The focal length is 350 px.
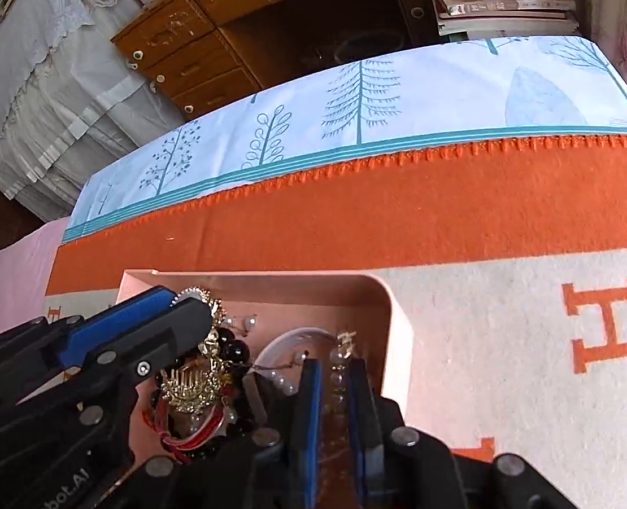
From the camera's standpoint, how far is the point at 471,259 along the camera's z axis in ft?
0.53

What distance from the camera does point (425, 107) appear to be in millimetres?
219

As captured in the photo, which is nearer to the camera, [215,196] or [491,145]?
[491,145]

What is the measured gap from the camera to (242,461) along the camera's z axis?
0.07 m

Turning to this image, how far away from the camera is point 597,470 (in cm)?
9.0

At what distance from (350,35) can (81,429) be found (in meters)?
1.25

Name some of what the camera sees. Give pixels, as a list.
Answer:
- bead chain (338, 371)

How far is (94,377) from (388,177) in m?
0.18

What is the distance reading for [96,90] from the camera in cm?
92.2

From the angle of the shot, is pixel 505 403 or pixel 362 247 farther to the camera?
pixel 362 247

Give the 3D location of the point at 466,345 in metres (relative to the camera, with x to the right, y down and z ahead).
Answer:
(0.071, 0.042, 0.146)

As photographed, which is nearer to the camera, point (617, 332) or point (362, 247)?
point (617, 332)

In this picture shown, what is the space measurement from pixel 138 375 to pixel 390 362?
87 mm

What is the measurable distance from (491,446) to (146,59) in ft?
4.04

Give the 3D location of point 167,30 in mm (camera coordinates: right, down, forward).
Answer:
(-439, -671, 802)

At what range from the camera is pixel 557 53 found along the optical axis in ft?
0.63

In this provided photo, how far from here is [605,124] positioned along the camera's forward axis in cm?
15.2

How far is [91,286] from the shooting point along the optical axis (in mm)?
313
